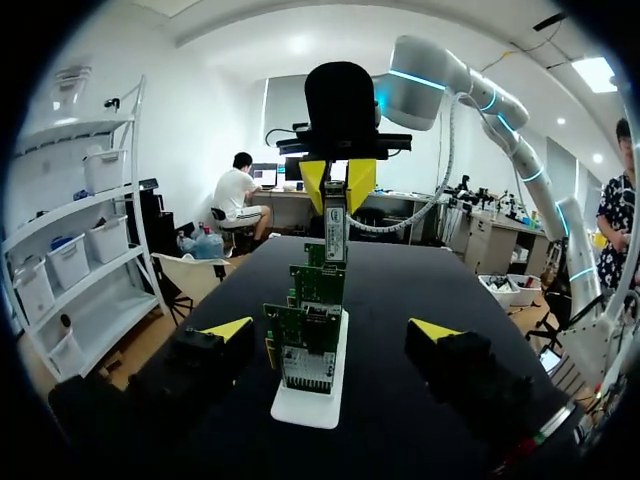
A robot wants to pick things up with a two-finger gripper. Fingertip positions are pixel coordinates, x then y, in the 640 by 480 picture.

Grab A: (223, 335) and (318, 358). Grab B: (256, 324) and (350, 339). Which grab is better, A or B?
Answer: B

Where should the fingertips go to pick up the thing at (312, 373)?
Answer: [[257, 324], [349, 341]]

